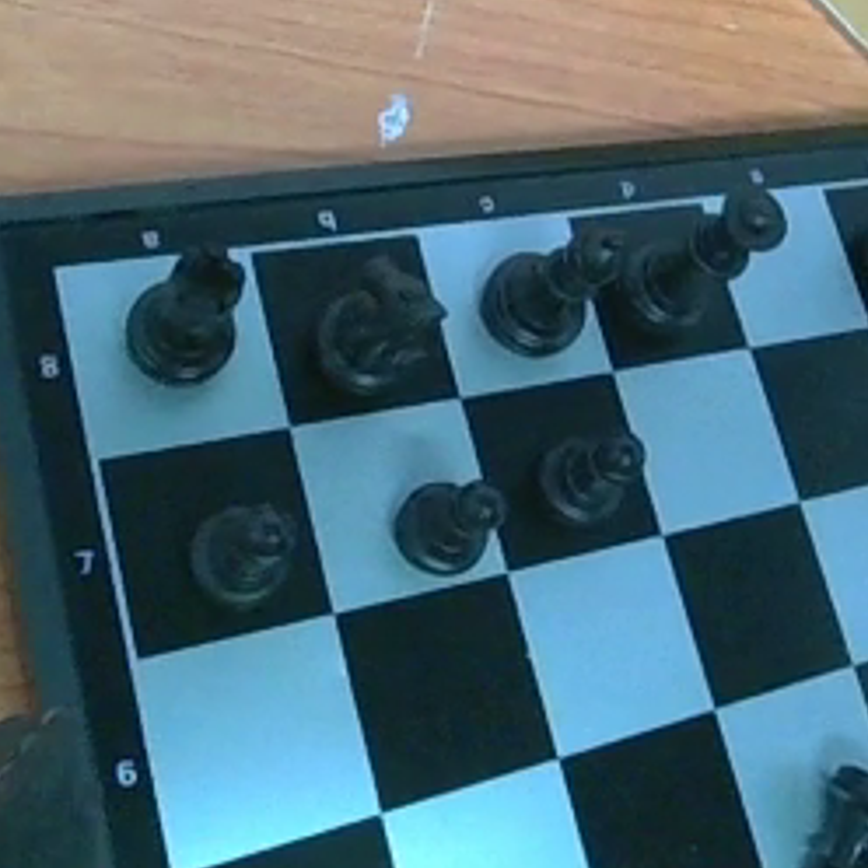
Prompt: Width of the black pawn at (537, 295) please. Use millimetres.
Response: Something like 17 millimetres.

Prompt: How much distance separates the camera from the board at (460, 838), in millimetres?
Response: I'd estimate 215 millimetres.

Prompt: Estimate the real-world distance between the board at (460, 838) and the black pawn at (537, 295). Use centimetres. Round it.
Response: I'd say 9 centimetres.

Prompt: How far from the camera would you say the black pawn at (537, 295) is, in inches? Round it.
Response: I'd estimate 10 inches.

